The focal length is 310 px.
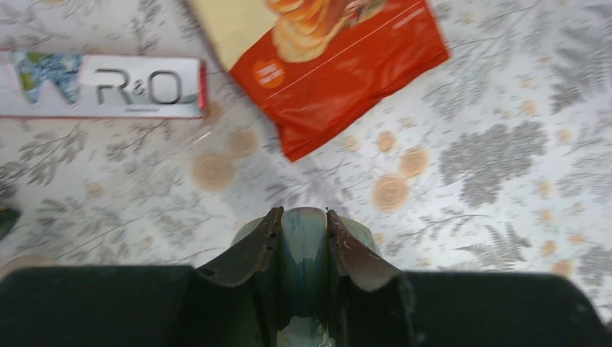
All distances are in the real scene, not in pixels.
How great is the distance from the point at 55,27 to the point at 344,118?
25.5 centimetres

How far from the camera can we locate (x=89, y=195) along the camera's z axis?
0.284m

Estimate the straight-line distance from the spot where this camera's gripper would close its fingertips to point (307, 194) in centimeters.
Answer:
16.6

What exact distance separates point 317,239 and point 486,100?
0.300 metres

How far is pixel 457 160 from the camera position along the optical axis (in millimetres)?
333

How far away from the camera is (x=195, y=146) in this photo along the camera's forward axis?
290mm

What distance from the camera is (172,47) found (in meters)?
0.271

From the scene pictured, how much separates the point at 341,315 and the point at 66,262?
12.78 inches

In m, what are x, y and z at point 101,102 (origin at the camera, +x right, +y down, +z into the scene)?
(-0.157, -0.057, 0.233)

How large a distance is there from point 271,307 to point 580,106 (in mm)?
416

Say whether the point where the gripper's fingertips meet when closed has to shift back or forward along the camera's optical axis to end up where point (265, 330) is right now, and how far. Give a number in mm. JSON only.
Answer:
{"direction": "back", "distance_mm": 60}

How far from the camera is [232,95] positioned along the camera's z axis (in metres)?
0.287

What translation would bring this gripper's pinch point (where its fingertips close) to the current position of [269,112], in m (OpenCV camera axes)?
(-0.029, -0.072, 0.110)

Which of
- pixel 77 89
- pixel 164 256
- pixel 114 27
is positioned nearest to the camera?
pixel 77 89

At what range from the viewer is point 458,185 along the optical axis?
33.9cm

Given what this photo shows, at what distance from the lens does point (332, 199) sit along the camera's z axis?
12.62 inches

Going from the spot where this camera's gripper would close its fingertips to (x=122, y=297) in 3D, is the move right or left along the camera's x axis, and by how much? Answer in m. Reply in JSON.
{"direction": "left", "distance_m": 0.017}

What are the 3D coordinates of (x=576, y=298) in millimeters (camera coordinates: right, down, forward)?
(28, 13, 32)

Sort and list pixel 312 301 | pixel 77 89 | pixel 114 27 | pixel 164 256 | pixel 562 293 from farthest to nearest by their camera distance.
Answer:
1. pixel 164 256
2. pixel 114 27
3. pixel 77 89
4. pixel 312 301
5. pixel 562 293

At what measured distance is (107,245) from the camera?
0.968 feet

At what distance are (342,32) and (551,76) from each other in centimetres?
24.1

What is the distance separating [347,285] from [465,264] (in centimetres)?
35.1

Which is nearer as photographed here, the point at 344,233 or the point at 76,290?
the point at 76,290

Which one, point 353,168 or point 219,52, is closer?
point 219,52

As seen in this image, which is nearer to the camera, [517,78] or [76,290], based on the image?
[76,290]

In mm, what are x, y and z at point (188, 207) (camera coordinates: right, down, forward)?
(-115, 30, 300)

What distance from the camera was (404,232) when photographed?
1.116 ft
